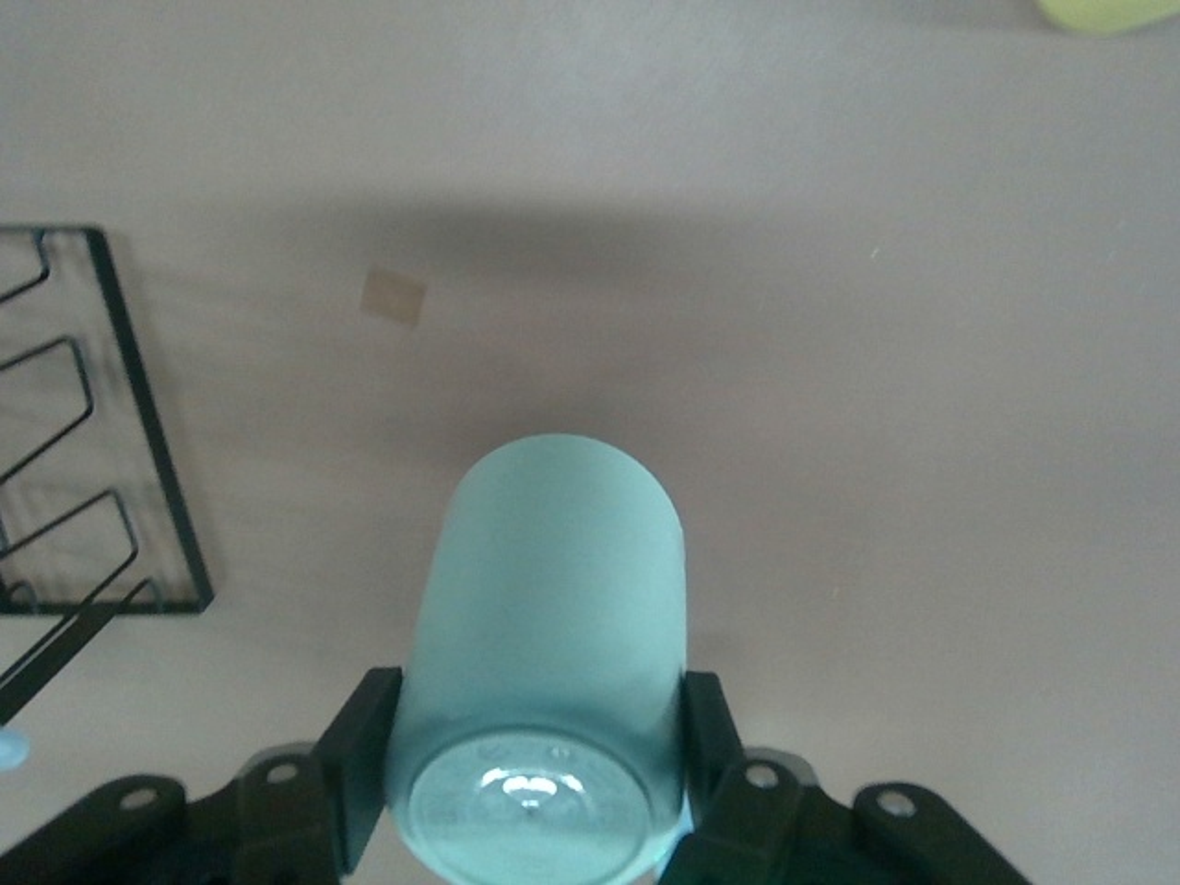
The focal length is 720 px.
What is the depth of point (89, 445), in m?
0.395
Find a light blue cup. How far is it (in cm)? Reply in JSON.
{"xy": [535, 760], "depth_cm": 12.0}
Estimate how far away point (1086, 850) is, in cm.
52.5
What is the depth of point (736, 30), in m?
0.307
